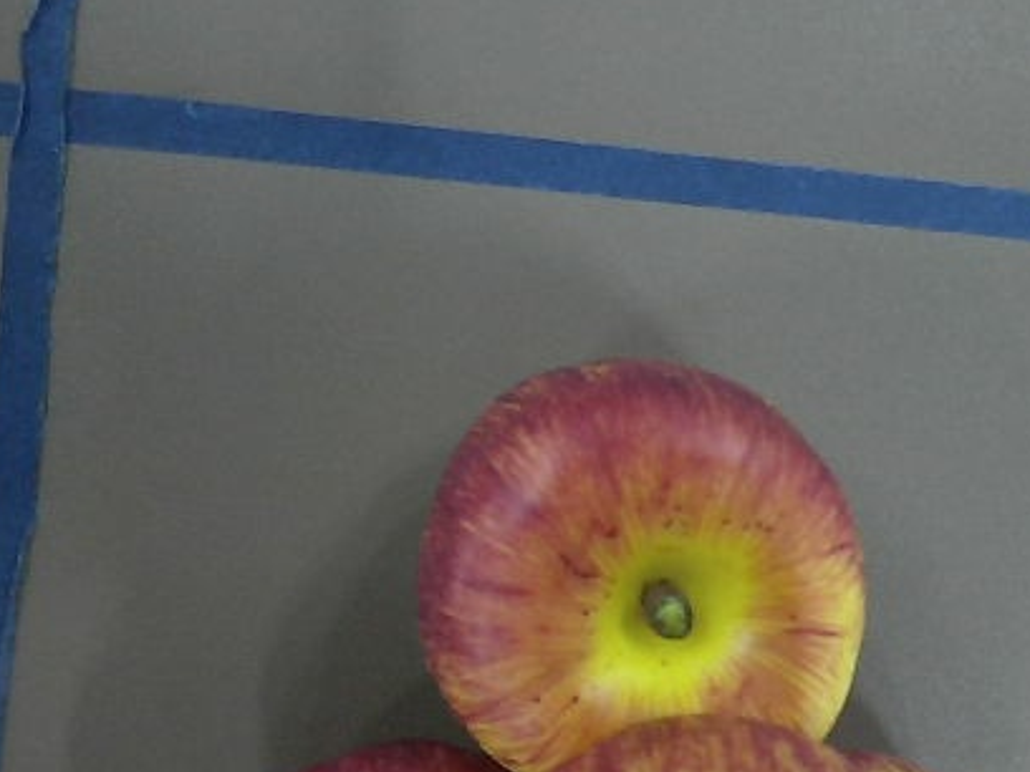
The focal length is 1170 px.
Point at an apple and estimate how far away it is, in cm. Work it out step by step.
Position in the image: (639, 553)
Endpoints: (420, 591), (855, 526)
Span in pixels = √((855 - 420)² + (591 - 526)²) = 440 px
Real span ≈ 6.4 cm
Depth = focal length · real span / span in pixels = 1170 · 6.4 / 440 = 17.0 cm
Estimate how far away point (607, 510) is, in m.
0.16
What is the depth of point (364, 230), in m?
0.22
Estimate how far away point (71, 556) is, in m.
0.21
